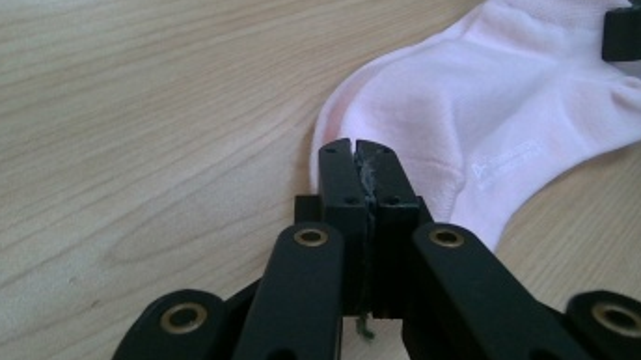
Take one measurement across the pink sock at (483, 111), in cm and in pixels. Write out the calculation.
True size ~ 7.8 cm
Opposite edges: (430, 38), (539, 187)
Size in the image = sqrt((539 - 430)**2 + (187 - 38)**2) = 185 px
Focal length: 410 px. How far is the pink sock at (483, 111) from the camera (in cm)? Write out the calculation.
Depth = focal length * true size / size in the image = 410 * 7.8 / 185 = 17.3 cm
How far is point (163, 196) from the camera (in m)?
0.112
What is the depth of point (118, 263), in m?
0.101
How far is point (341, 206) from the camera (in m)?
0.082
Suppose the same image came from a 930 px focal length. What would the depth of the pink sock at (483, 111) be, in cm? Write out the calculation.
Depth = focal length * true size / size in the image = 930 * 7.8 / 185 = 39.2 cm
